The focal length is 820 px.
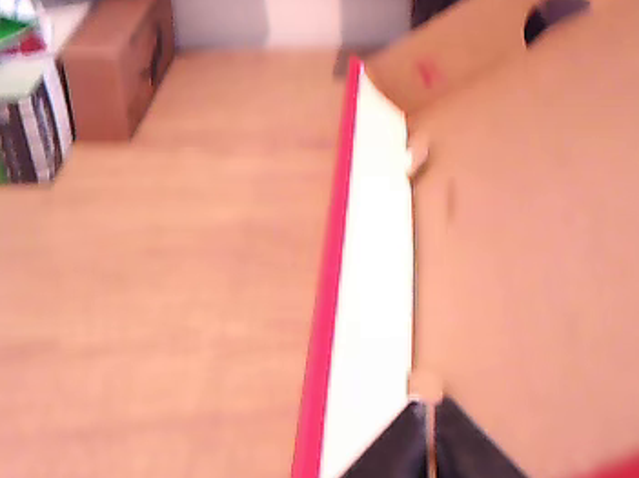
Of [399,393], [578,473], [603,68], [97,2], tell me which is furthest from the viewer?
[97,2]

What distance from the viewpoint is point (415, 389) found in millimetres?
279

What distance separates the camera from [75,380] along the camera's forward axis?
31.6 cm

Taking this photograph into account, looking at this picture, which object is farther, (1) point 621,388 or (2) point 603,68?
(2) point 603,68

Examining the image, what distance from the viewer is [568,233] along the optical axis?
290 millimetres

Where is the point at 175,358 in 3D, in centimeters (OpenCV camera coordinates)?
(-5.5, 4.6, 32.4)

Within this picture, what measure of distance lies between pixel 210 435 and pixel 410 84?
10.17 inches

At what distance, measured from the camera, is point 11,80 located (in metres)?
0.428

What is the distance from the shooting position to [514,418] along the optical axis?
0.242 metres

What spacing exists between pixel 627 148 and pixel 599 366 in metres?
0.108

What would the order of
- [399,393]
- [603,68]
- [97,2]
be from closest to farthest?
[399,393] < [603,68] < [97,2]

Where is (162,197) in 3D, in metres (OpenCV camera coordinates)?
(-0.078, -0.021, 0.428)

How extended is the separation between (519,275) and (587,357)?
5.6cm

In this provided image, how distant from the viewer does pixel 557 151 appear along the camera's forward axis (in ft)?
1.106

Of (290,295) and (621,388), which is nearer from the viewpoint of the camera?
(621,388)

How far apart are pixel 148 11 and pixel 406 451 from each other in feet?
1.493

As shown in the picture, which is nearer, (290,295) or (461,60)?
(290,295)

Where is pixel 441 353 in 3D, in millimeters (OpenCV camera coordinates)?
(43, 41, 288)

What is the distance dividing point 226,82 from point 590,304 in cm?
35.1

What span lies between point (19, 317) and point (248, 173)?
0.143 m

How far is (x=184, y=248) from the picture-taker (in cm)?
38.8

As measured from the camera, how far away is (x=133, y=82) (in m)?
0.485

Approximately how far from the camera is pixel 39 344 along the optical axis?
0.335 metres
